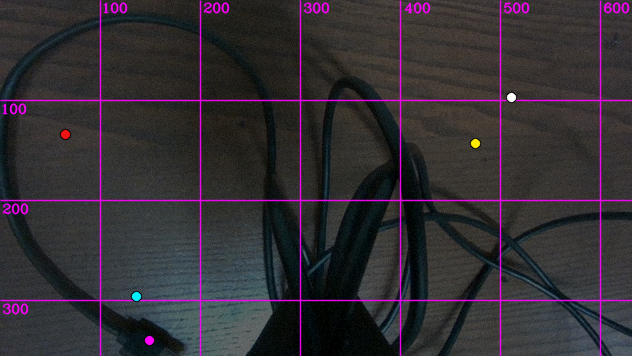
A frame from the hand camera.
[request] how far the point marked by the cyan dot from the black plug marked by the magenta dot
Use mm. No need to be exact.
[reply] Approx. 25 mm.
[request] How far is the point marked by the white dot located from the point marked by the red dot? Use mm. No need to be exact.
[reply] Approx. 285 mm.
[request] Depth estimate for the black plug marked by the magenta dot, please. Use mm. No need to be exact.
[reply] Approx. 167 mm.
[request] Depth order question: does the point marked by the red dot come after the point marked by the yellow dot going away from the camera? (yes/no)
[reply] No.
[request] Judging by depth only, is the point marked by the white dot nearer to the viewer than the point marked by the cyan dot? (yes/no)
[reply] No.
